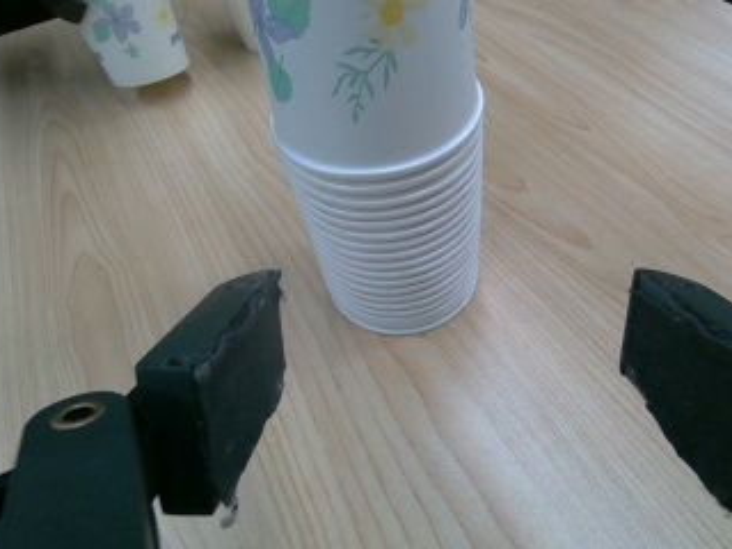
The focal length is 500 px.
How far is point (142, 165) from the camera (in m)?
0.309
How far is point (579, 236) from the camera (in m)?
0.247
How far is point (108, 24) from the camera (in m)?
0.311
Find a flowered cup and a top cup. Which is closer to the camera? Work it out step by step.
Flowered cup: at (129, 28), depth ≈ 31.4 cm
Top cup: at (369, 60), depth ≈ 12.3 cm
Compare the depths: 12.3 < 31.4
Closer to the camera: top cup
